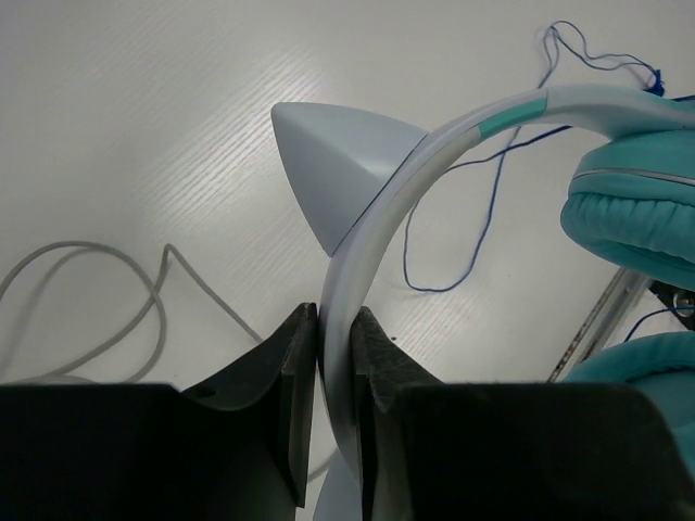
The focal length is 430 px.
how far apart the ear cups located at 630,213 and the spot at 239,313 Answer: 271 mm
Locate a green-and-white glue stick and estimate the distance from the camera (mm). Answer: can't see any green-and-white glue stick
